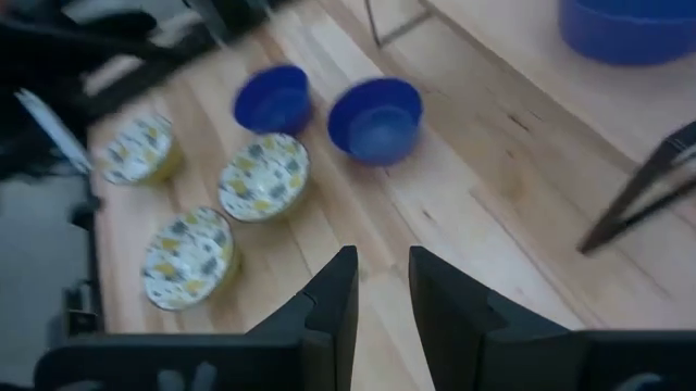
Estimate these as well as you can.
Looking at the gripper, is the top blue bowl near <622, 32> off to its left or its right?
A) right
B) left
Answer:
A) right
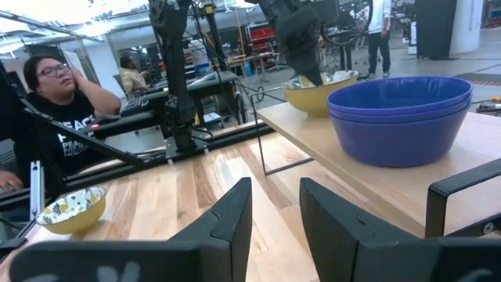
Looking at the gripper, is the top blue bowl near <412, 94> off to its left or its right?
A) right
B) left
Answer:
A) right
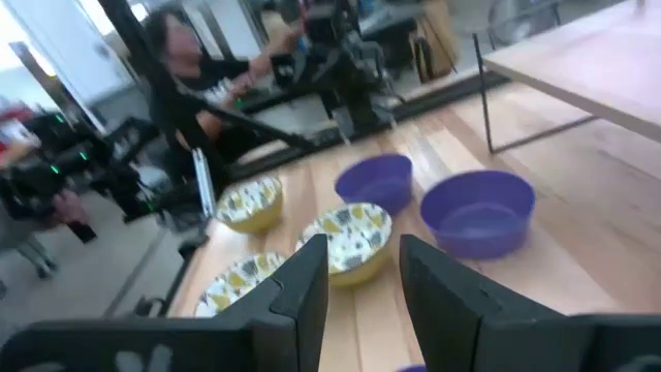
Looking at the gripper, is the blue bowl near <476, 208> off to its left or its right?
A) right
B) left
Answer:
A) right
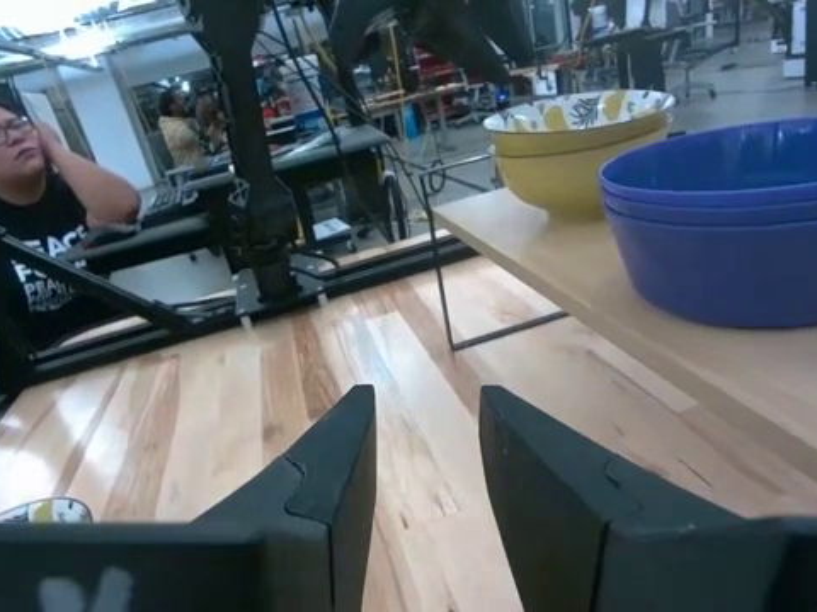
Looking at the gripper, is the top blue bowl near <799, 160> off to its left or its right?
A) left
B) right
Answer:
B) right
